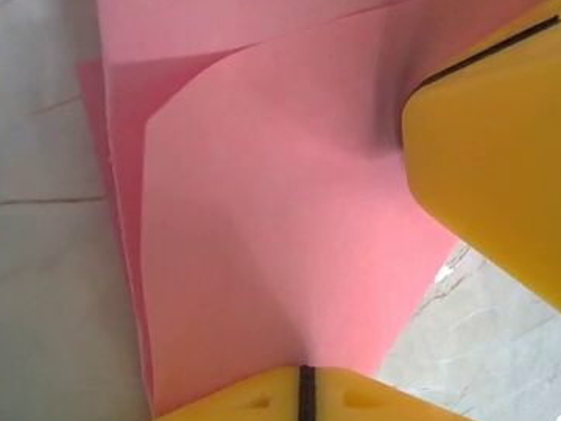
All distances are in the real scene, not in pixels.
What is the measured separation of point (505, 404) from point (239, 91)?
10.7 centimetres

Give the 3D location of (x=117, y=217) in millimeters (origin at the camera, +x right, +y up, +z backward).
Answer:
(-18, -1, -68)

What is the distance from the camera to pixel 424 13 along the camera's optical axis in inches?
3.20

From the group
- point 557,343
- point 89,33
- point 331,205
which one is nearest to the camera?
point 89,33

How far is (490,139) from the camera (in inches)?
2.66

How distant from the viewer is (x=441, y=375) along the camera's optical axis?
0.119 m

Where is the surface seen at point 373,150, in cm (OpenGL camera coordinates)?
(1.3, 0.8, -8.5)

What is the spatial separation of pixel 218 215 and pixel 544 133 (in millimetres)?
38

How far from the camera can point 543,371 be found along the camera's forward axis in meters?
0.145

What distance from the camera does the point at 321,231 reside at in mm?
85

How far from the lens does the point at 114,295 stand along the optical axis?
7.1 cm

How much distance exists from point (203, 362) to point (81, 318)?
0.061ft

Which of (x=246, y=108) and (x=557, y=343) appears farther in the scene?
(x=557, y=343)

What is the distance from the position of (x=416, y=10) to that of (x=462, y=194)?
26 millimetres

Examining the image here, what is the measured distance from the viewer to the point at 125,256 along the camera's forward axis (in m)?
0.070

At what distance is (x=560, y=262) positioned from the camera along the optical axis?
6.4cm

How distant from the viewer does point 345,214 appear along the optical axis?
0.283ft

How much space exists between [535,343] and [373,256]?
0.066 meters

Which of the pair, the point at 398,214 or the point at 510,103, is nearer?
the point at 510,103

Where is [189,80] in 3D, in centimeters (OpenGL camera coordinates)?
(-1.0, 1.4, -6.6)

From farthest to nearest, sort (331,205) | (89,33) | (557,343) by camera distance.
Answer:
(557,343) > (331,205) > (89,33)

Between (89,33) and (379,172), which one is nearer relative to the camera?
(89,33)

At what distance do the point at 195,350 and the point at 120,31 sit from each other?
0.041m
